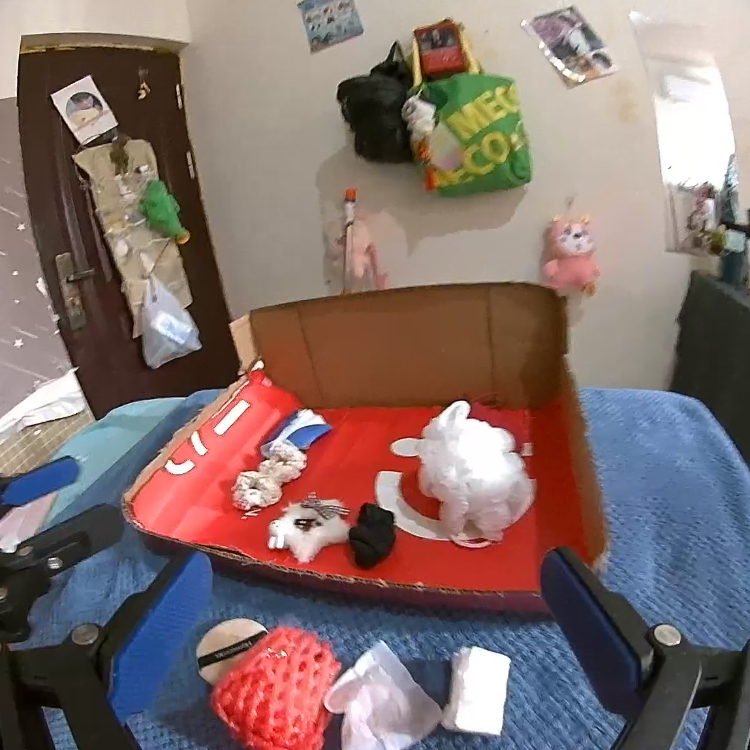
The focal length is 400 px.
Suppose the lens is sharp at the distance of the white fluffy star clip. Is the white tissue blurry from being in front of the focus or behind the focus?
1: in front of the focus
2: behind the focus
1
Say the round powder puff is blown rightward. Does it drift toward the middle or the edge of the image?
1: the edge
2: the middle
2
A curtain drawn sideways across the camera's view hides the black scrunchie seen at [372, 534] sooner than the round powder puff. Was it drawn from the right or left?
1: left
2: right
2
